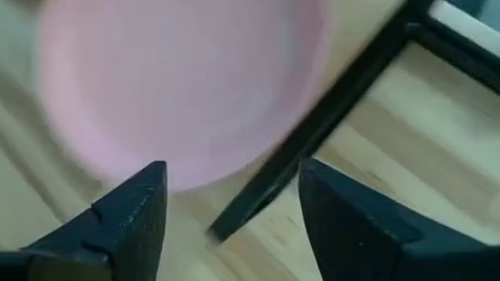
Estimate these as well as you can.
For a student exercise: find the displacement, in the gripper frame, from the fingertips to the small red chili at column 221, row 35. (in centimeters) no small red chili in view
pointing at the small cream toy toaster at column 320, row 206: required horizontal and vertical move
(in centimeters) not found
